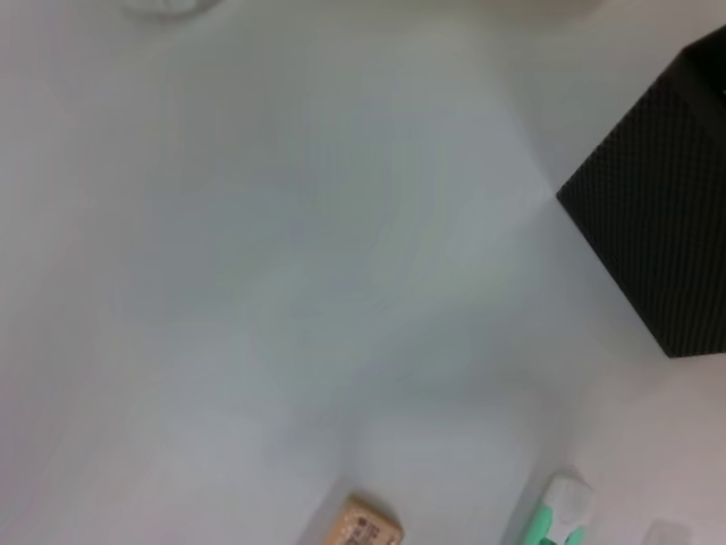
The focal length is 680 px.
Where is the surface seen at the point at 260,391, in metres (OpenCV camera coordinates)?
(-0.039, 0.041, 0.243)

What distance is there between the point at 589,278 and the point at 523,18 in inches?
4.02

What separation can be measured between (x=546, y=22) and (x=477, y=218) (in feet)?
0.266

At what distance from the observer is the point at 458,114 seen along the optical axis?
257 millimetres

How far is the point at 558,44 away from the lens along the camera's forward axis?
26.1cm

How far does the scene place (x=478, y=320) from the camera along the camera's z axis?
0.244m

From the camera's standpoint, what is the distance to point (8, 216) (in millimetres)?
257

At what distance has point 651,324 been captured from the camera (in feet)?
0.778

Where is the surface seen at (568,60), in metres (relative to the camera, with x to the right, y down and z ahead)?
(0.074, -0.080, 0.260)

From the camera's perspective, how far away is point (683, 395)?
237mm

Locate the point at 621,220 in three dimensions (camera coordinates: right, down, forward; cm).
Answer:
(7.8, -1.7, 21.4)

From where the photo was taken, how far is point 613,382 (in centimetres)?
23.9

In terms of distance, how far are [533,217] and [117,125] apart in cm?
15.9

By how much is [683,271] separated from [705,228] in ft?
0.083

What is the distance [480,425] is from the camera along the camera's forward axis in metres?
0.238

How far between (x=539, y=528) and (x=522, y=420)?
3.5 centimetres

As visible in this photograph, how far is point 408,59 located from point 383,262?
0.079m

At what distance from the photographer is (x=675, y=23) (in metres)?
0.261
